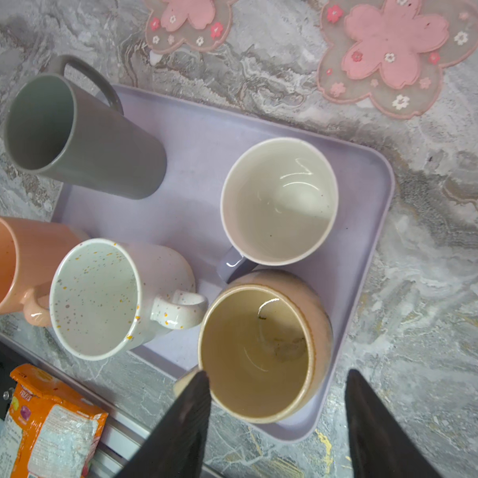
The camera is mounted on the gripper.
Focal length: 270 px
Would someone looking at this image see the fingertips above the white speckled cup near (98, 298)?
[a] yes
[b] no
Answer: b
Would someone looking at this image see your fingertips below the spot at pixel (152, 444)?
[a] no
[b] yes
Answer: a
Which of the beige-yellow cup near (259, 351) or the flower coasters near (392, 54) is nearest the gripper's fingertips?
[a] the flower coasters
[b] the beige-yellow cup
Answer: b
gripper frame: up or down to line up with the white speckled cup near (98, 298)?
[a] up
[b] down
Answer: b
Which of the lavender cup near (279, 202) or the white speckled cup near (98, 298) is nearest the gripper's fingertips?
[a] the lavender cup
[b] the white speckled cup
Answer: a
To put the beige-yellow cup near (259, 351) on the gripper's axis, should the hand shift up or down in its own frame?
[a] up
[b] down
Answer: b
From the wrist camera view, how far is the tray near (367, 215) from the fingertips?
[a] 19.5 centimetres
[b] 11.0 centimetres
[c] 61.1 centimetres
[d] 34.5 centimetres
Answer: a
